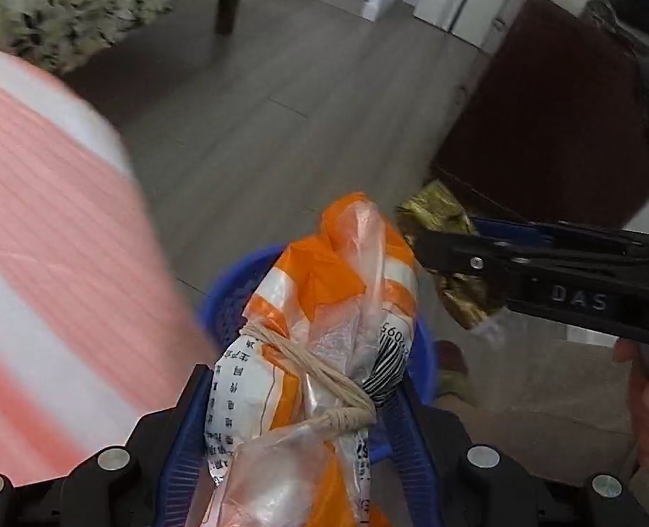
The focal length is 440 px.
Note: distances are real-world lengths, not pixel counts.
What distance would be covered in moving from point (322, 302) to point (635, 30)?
1045 mm

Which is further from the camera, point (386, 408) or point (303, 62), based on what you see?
point (303, 62)

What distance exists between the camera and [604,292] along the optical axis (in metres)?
0.122

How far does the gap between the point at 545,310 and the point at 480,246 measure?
4.9cm

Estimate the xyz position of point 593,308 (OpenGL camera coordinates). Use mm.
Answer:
(90, -14, -125)

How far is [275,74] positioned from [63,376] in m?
1.200

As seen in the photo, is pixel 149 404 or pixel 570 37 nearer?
pixel 149 404

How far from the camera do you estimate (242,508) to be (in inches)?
3.13

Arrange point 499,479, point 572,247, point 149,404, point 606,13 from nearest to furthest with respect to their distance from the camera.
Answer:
point 499,479 < point 149,404 < point 572,247 < point 606,13

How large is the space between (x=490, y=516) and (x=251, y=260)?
0.423 metres

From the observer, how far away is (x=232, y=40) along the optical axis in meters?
1.247

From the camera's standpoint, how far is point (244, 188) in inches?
34.78

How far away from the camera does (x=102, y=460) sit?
0.070m

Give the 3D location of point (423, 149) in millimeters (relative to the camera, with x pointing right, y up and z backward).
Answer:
(277, 317, -1163)

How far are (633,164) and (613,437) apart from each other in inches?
28.87

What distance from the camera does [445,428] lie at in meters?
0.088

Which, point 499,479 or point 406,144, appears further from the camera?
point 406,144

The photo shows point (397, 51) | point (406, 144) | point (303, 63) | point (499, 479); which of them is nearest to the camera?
point (499, 479)

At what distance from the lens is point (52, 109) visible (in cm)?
22.6

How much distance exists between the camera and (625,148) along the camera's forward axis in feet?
2.495

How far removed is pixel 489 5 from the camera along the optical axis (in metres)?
1.736

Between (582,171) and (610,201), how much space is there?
111 mm

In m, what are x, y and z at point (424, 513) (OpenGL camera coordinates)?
(0.020, -0.048, -0.072)
